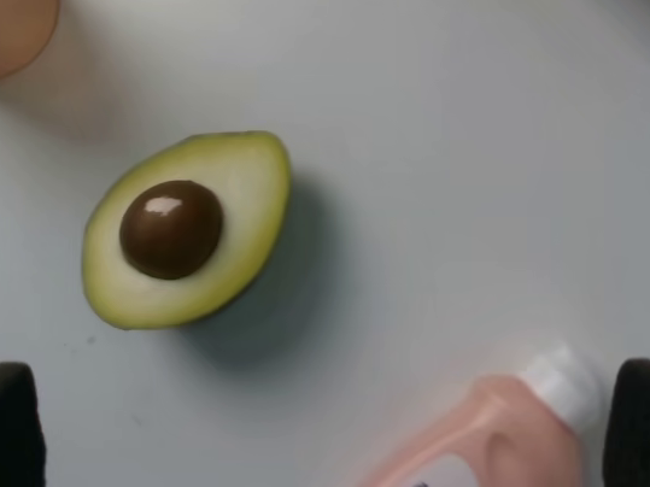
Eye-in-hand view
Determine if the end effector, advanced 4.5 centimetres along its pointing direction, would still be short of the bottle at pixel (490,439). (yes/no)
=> yes
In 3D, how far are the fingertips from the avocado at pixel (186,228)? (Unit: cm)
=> approx. 12.6 centimetres
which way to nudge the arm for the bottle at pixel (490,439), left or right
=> right
